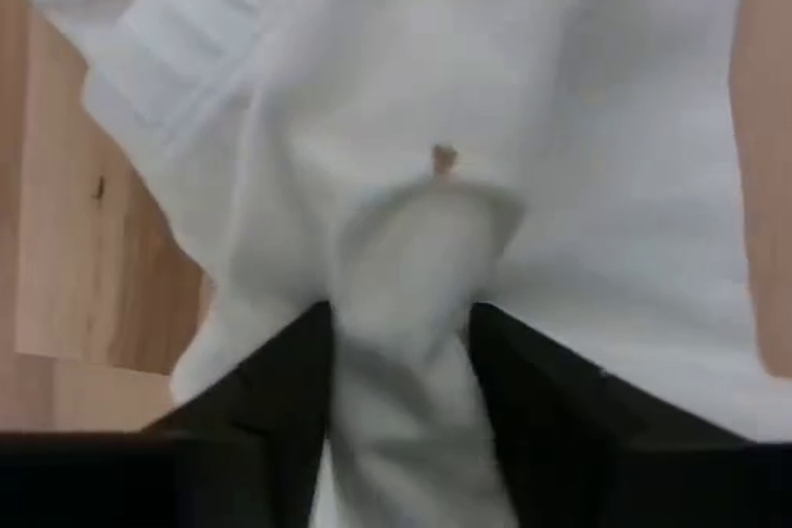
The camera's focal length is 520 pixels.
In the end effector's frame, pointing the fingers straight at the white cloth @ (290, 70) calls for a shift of 2.2 centimeters to the left and 5.4 centimeters up.
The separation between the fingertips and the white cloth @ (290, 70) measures 5.8 centimeters.
